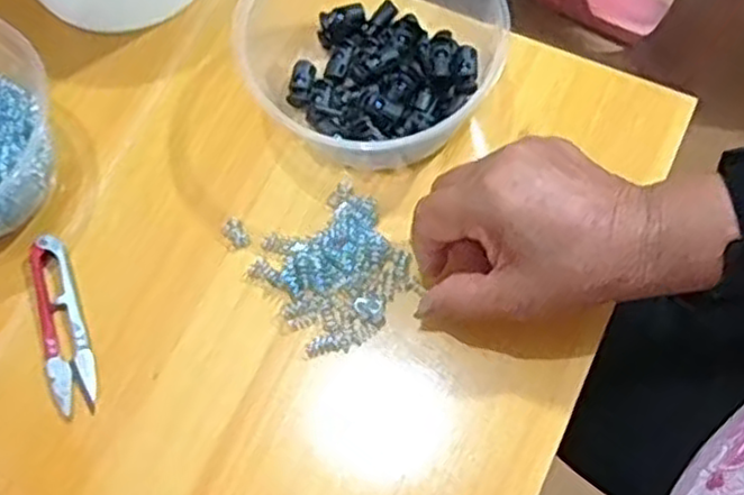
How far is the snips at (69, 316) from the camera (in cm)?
42.3
